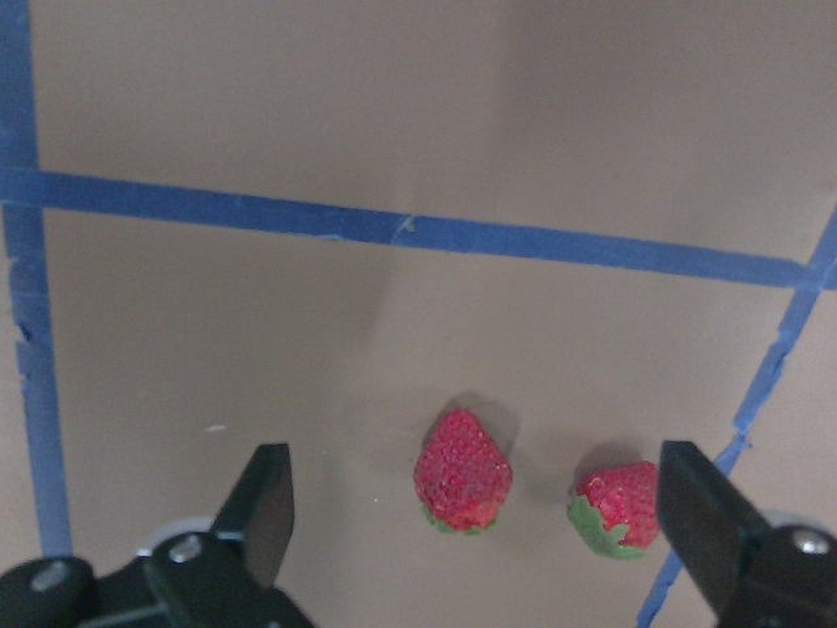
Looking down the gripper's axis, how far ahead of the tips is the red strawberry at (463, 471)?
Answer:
1.0in
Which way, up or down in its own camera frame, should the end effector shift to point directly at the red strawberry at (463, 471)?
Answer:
down
